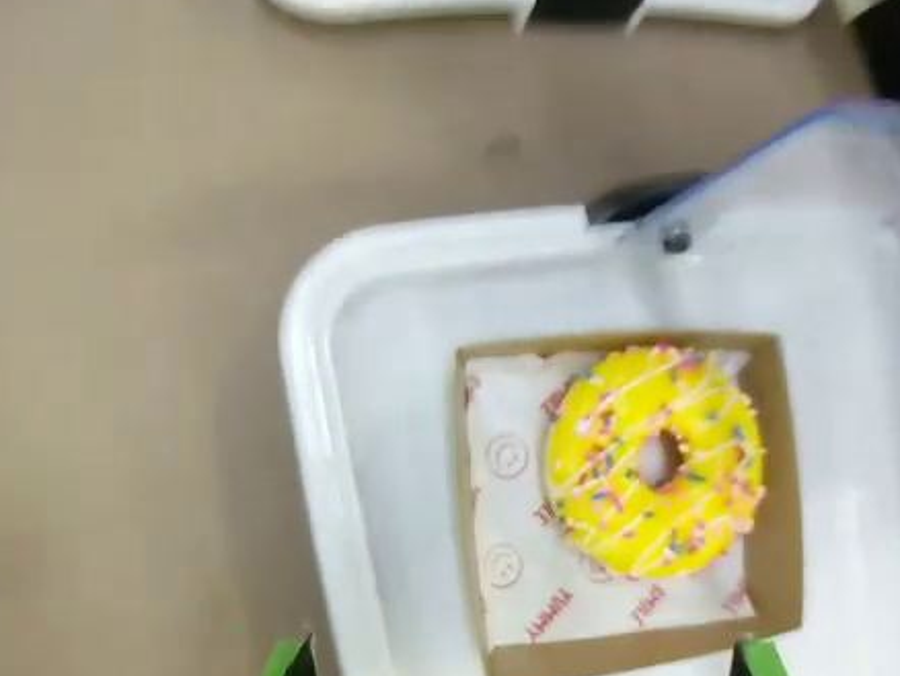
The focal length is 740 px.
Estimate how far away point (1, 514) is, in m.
0.25
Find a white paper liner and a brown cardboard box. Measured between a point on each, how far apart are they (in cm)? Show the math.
White paper liner: pixel (518, 539), depth ≈ 30.1 cm
Brown cardboard box: pixel (775, 539), depth ≈ 31.0 cm
Offset across the image ≈ 11.3 cm
Depth offset = 31.0 - 30.1 = 0.9 cm
Straight-line distance = √(offset across the image² + depth offset²) = √(11.3² + 0.9²) = 11.3 cm
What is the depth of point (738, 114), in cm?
34.6
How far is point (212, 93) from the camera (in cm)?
28.2
